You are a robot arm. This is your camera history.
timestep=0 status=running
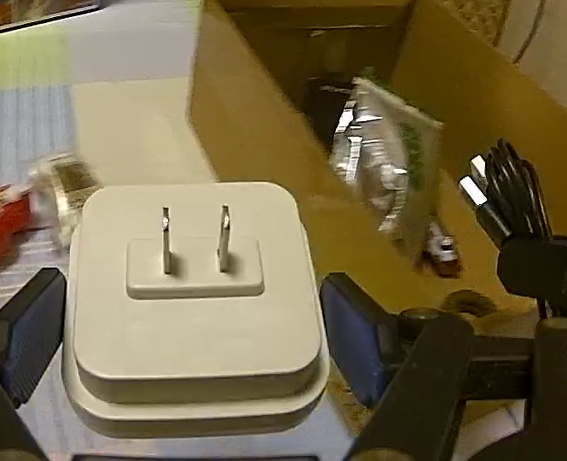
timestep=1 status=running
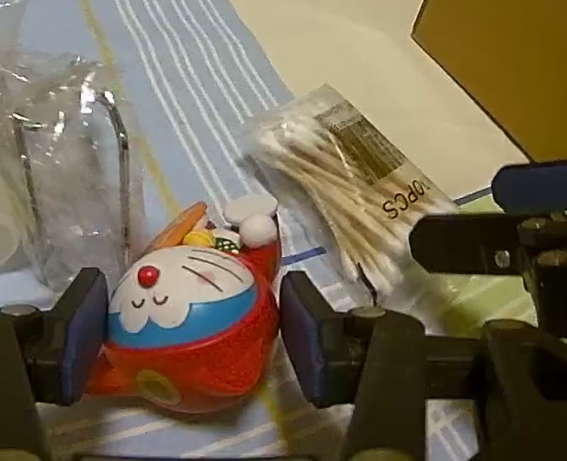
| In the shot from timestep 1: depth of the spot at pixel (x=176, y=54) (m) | 0.276 |
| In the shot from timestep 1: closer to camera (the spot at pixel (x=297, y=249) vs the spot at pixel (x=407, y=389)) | spot at pixel (x=407, y=389) |
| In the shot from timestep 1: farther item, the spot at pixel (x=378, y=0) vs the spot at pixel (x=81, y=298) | spot at pixel (x=378, y=0) |
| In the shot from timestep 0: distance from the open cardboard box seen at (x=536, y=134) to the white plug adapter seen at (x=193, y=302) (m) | 0.406 |
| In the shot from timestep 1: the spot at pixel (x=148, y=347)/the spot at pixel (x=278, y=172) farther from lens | spot at pixel (x=278, y=172) |
